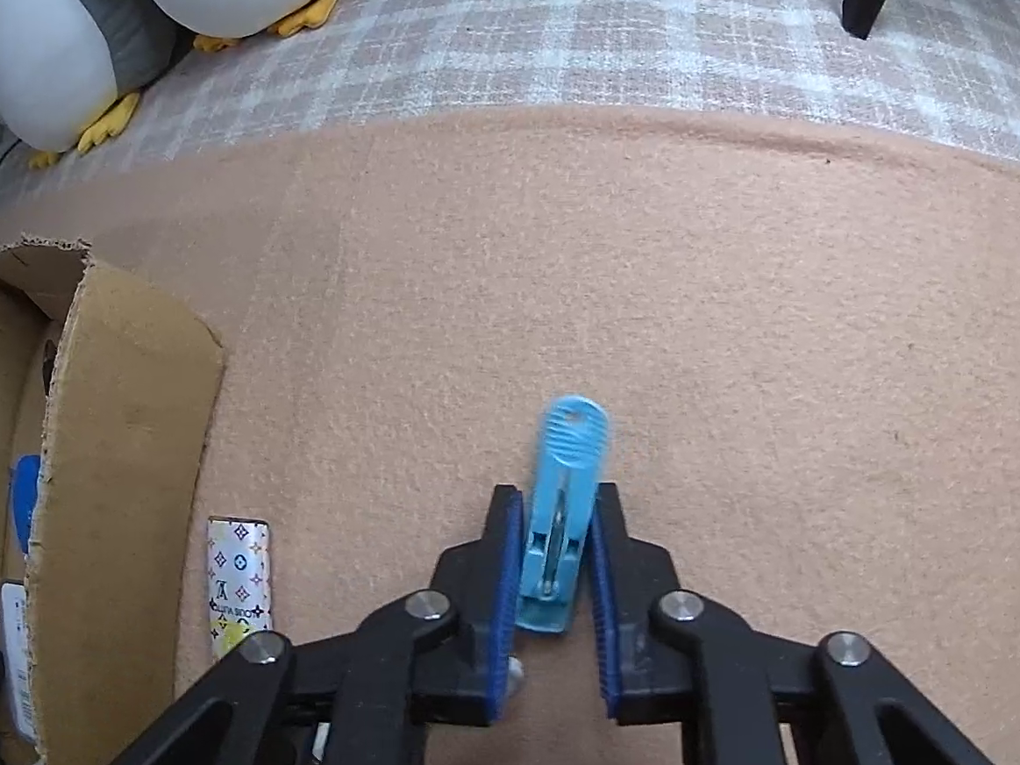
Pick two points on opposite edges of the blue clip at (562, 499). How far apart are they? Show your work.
Real size ~ 5.5 cm
Edge pixels: (541, 633), (580, 395)
Size in the image = sqrt((580 - 541)**2 + (633 - 395)**2) = 241 px
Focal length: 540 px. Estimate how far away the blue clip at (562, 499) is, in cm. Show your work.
Depth = focal length * real size / size in the image = 540 * 5.5 / 241 = 12.3 cm
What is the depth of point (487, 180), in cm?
16.2
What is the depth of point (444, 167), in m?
0.167
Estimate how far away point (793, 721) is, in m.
0.063
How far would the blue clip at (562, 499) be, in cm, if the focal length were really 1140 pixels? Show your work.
Depth = focal length * real size / size in the image = 1140 * 5.5 / 241 = 26.0 cm
